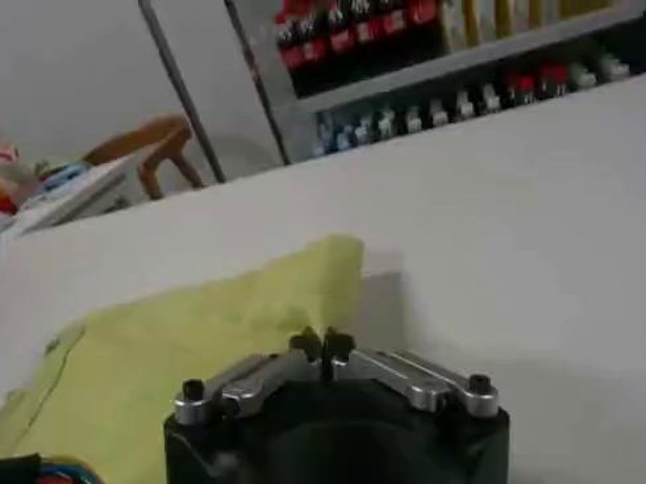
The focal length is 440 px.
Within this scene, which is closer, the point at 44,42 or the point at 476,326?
the point at 476,326

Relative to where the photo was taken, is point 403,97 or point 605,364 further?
point 403,97

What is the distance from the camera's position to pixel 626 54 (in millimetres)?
1140

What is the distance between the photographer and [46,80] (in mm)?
2084

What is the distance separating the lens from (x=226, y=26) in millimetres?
1758

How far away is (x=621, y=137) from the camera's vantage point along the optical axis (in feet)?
1.203

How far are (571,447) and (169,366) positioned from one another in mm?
235

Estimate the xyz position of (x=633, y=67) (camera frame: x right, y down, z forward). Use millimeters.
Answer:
(788, -442, 1124)

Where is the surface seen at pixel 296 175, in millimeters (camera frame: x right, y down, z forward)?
(-33, -82, 545)

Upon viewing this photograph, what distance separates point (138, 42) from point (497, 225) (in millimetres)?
2006

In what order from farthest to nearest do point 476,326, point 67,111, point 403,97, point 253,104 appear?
point 67,111, point 253,104, point 403,97, point 476,326

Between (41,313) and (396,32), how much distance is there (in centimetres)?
104.6

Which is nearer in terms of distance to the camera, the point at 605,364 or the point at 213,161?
the point at 605,364

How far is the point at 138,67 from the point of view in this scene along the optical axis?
194.1cm

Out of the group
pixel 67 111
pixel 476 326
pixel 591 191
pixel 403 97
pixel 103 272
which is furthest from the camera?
pixel 67 111

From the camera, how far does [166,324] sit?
13.05 inches

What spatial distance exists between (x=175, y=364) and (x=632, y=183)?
1.115 ft

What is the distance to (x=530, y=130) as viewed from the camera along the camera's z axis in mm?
435

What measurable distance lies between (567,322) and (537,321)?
0.014 metres

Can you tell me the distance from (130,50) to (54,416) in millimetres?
1996

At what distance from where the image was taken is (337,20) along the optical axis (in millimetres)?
1160

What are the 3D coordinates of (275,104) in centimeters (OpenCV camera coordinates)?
(-13.8, -39.8, 126.9)

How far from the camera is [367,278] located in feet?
1.037
